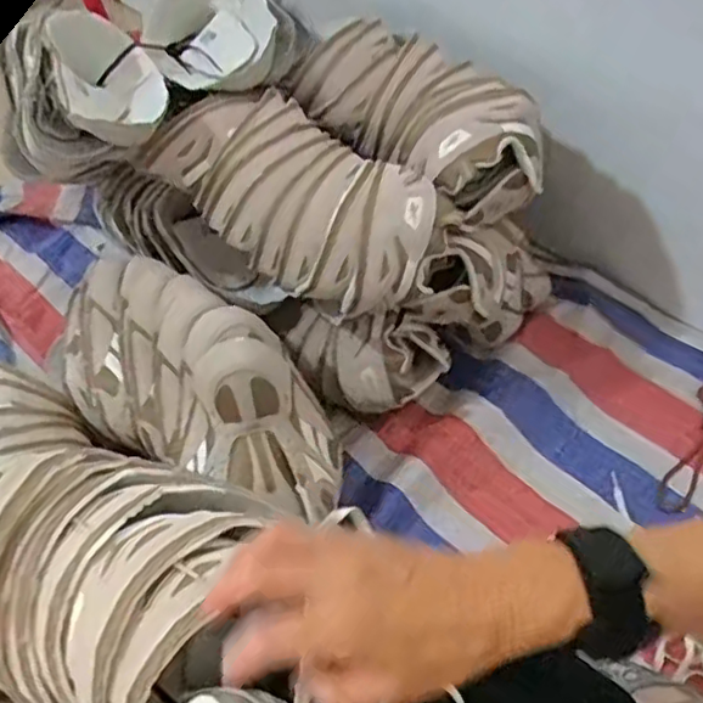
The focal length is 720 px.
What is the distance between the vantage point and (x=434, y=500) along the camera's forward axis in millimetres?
822

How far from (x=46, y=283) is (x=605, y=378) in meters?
0.844

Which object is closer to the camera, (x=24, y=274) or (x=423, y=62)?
(x=423, y=62)

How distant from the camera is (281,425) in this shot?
73.5 cm

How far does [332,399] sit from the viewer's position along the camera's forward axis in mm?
872

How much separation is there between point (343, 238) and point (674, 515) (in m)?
0.483

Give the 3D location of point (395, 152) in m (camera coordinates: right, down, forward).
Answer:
(0.054, -0.241, 0.875)

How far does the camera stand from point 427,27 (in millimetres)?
1191

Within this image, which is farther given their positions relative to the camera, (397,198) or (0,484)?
(397,198)

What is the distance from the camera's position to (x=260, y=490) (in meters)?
0.719

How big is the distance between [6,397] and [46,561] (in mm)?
427

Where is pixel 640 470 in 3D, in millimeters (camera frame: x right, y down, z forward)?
(336, 138, 841)

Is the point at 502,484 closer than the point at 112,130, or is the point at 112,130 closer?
the point at 112,130

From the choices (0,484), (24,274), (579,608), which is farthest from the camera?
(24,274)

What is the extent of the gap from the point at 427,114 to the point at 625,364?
0.403 metres

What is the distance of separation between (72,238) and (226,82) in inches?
18.93

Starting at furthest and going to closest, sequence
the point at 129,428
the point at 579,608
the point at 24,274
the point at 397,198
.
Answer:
the point at 24,274
the point at 129,428
the point at 397,198
the point at 579,608

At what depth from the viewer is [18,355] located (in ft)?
3.386

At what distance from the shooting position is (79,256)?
3.876 feet

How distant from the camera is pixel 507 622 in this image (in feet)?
1.007

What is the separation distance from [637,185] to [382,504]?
603 mm

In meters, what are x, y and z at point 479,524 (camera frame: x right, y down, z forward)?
(0.144, 0.194, 0.809)

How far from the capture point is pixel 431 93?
0.842 metres
